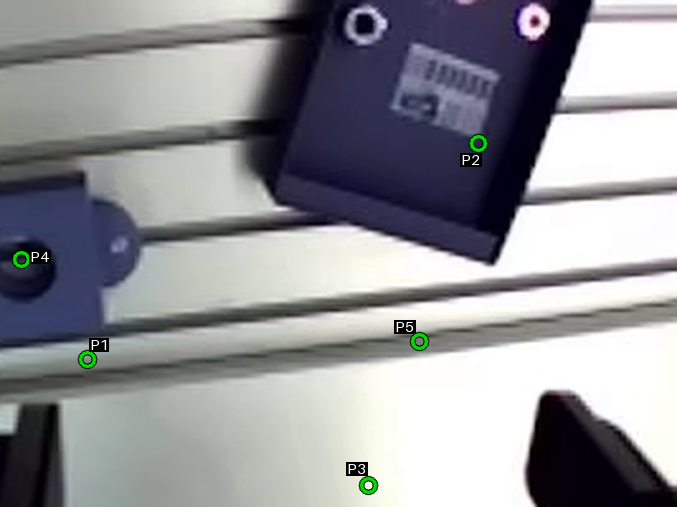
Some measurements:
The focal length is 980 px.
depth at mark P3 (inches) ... 22
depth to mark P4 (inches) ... 18
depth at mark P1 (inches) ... 20
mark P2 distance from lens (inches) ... 20
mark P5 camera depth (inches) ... 21
